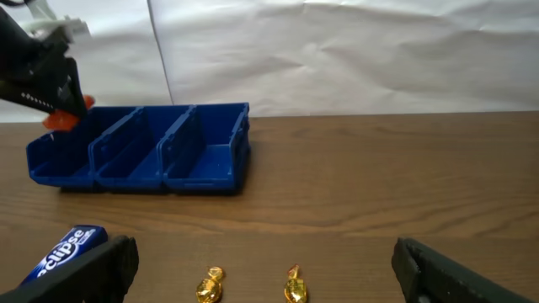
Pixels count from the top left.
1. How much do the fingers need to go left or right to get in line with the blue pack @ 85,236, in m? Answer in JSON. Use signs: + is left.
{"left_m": 0.203}
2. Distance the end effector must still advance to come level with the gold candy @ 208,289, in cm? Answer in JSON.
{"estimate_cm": 9.1}
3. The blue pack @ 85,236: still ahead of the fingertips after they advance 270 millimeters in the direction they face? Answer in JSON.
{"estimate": false}
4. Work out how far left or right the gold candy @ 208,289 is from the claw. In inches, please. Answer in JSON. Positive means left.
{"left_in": 2.3}
